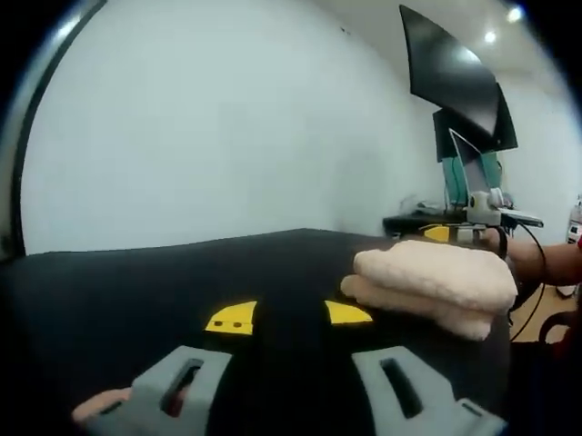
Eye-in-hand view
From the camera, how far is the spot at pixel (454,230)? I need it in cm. About 25.9 cm
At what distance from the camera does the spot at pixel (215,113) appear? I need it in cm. About 54.8 cm
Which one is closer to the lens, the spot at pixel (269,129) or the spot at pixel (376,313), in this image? The spot at pixel (376,313)
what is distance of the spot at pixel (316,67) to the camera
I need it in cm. About 82.4 cm
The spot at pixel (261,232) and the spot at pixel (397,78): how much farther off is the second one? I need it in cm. About 81.0 cm
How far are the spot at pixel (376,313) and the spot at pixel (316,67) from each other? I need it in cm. About 114.7 cm
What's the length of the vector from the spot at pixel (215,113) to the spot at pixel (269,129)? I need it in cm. About 22.5 cm
